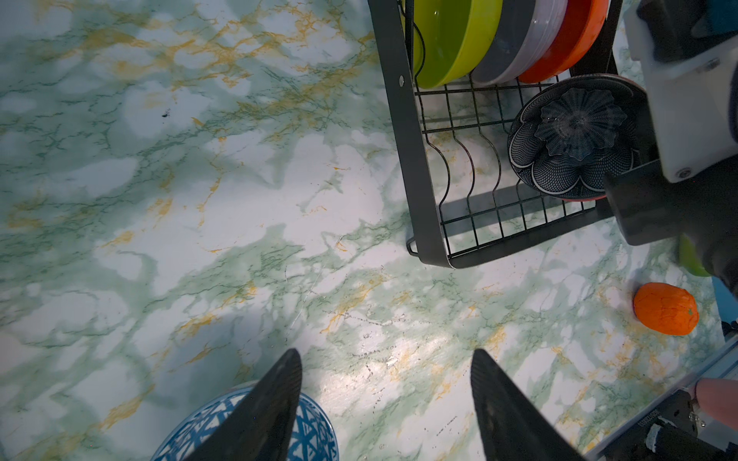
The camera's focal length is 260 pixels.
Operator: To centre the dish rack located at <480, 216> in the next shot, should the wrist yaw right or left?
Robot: Right
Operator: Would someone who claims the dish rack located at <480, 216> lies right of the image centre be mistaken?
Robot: No
